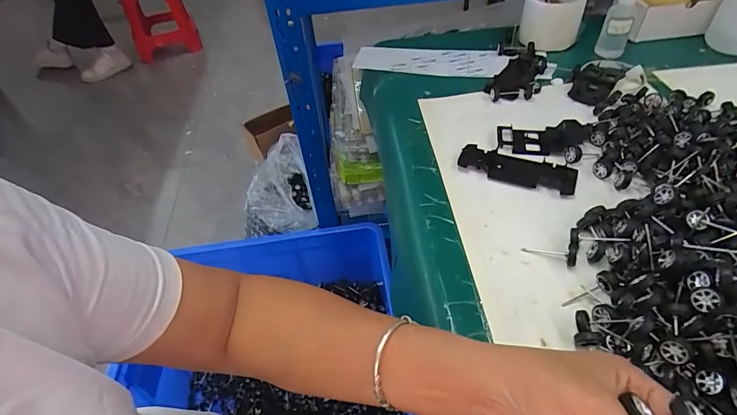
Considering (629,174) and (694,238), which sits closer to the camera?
(694,238)

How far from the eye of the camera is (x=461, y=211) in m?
0.421

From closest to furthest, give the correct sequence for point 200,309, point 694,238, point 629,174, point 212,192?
point 200,309, point 694,238, point 629,174, point 212,192

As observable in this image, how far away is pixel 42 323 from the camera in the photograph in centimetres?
19.0

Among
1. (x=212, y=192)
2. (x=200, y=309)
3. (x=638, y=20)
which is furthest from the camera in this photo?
(x=212, y=192)

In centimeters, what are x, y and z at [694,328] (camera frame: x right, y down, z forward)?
(22.9, 8.5, 28.3)

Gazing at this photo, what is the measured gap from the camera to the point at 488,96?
0.552 meters

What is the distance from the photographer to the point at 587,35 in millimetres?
643

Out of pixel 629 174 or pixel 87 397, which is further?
pixel 629 174

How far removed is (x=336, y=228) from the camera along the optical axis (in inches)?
39.12

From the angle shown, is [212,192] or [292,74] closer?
[292,74]

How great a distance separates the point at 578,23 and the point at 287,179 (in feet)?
2.954

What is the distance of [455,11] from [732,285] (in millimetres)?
901

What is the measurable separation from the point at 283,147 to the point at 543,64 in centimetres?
85.8

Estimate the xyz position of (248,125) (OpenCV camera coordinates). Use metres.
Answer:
(-0.457, -0.311, 1.525)

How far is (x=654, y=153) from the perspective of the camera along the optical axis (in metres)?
0.431

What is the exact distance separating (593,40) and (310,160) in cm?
56.8

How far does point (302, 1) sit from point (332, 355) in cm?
55.1

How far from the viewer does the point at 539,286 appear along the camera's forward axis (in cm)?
35.6

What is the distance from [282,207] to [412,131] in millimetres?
702

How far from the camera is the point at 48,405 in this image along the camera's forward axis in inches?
7.29

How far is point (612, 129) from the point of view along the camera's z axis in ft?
1.560

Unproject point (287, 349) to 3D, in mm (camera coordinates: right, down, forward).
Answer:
(-60, 105, 296)
